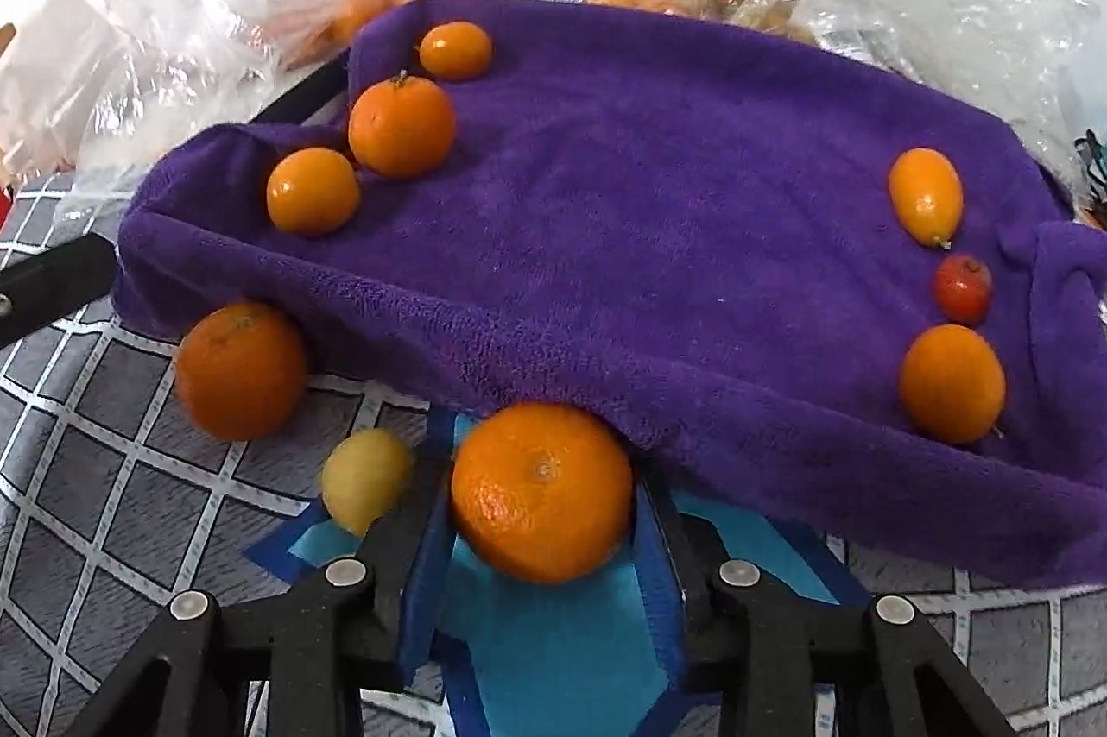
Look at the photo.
Prompt: If a detector's box slid from the large orange at column 543, row 490 onto the small yellow fruit at column 366, row 477 by mistake, did it slide right or left?
Response: left

Prompt: Suppose the robot spins its wrist half a turn around the camera's viewing axis. Would the large orange at column 543, row 490 then appear right or left of the small yellow fruit at column 366, row 477?
Response: left

